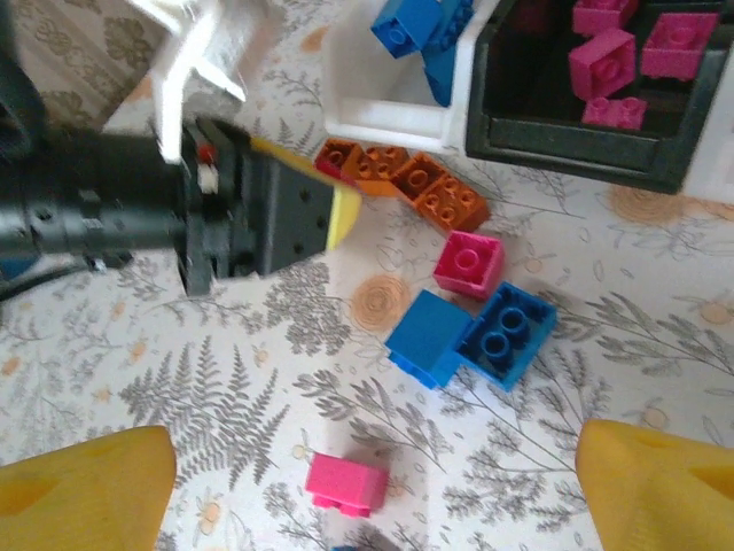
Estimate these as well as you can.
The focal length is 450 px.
I'm curious how wide the lone pink brick @ (346, 482) is.
The width of the lone pink brick @ (346, 482) is 2.5 centimetres.
Sanity check: how long is the lone pink brick @ (346, 482) really?
Taking its longest dimension, the lone pink brick @ (346, 482) measures about 4.2 centimetres.
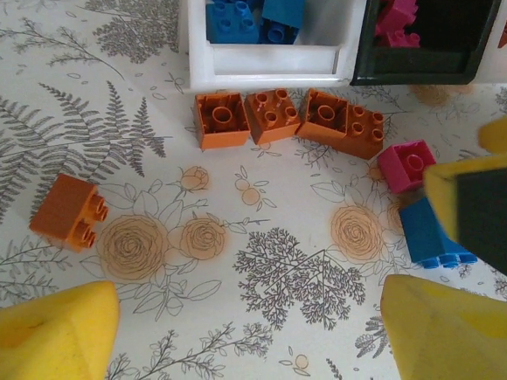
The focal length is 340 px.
I'm curious how wide the lone orange brick @ (67, 211) is.
The width of the lone orange brick @ (67, 211) is 3.1 centimetres.
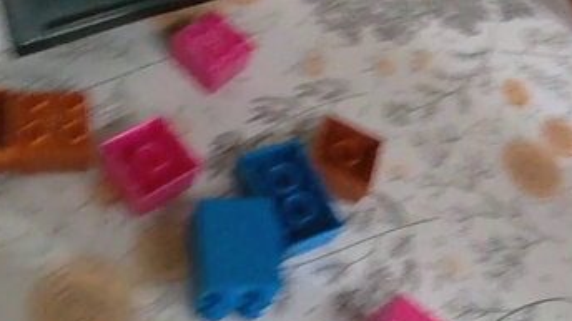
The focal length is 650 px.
I'm curious how wide the pink brick @ (150, 162) is.
The width of the pink brick @ (150, 162) is 3.6 centimetres.
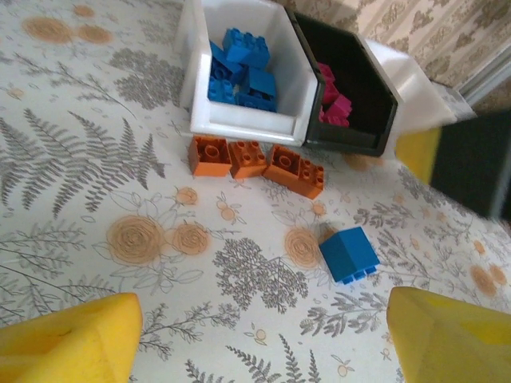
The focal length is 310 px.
I'm curious how wide the loose orange brick @ (249, 158) is.
The width of the loose orange brick @ (249, 158) is 3.4 centimetres.
